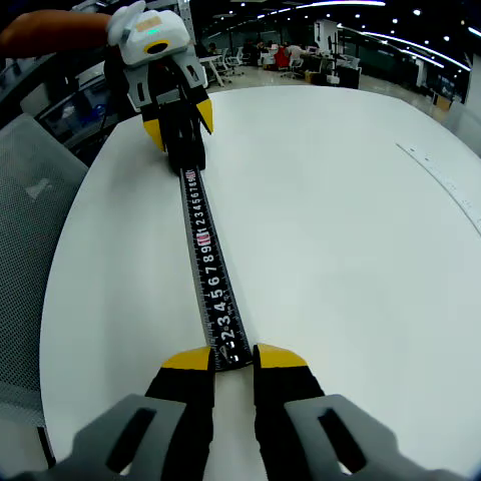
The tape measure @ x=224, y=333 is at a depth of 127 mm.
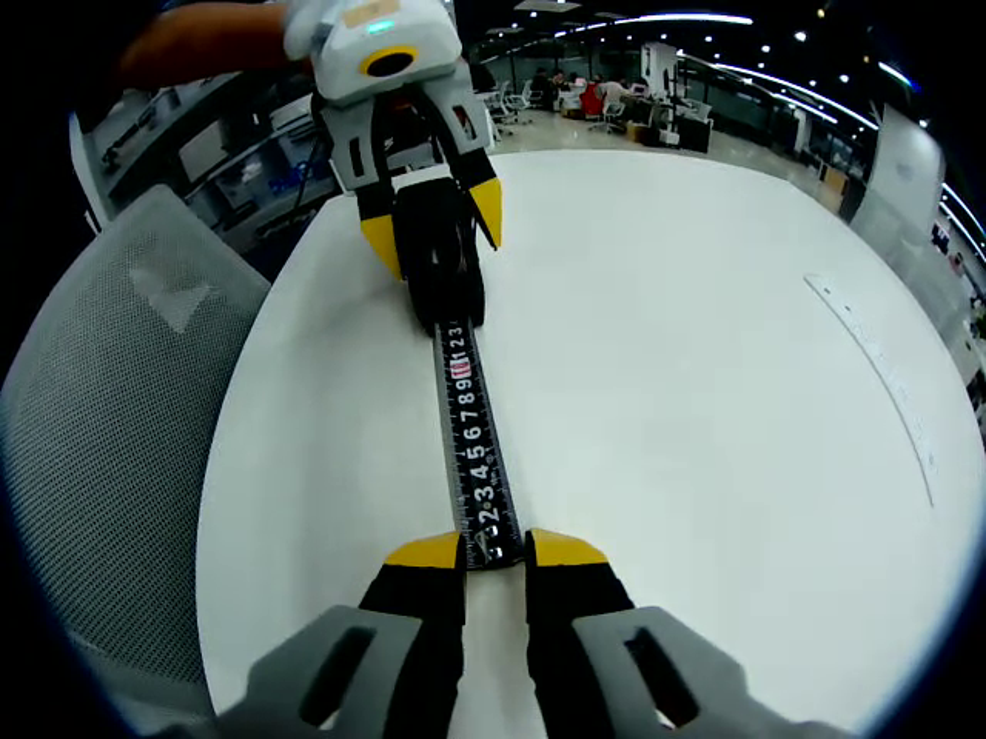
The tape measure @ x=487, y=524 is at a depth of 124 mm.
